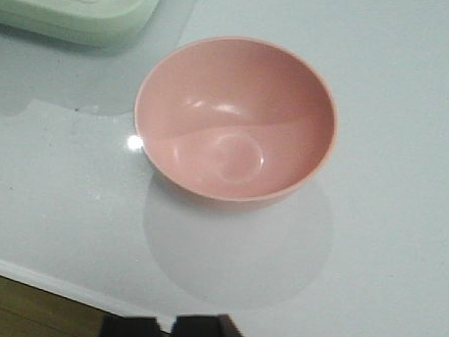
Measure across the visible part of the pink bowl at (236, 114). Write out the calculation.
Actual size ≈ 13.6 cm
Edges: (135, 118), (334, 118)
Apparent size = 334 - 135 = 199 px
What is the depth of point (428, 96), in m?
0.414
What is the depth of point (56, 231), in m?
0.363
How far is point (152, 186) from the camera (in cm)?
38.2
